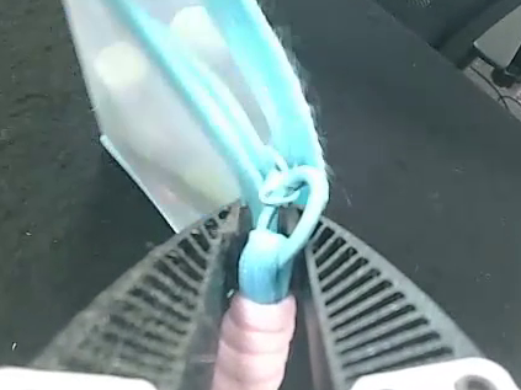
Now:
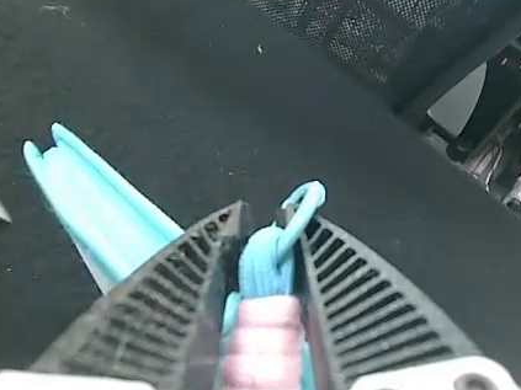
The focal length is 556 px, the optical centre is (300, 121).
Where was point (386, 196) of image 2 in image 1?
[427, 144]
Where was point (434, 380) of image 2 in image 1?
on the gripper
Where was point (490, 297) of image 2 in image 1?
out of view
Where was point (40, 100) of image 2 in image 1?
[54, 48]
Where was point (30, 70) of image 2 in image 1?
[42, 16]
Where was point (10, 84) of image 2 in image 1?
[22, 32]
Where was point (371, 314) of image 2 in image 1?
on the gripper
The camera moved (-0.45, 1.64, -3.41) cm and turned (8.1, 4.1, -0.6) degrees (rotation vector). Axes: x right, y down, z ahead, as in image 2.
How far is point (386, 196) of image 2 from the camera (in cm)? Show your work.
Same point in image 1: (427, 144)
Lens distortion: small
With the camera's turn undone = (427, 144) rotated by (-8.1, -4.1, 0.6) degrees = (387, 224)
Shift in y = 224 - 196 = 28 px
Pixels from centre = 224 - 121 = 103 px
Depth = (focal length * move down - pixels from centre * move ahead) / shift = (556 * 1.64 - 103 * (-3.41)) / 28 = (911.84 - (-351.23)) / 28 = 1263.07 / 28 = 45.1 cm
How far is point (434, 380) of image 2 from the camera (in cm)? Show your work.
Same point in image 1: it moves with the camera, so can't triangulate
Depth: about 7.5 cm
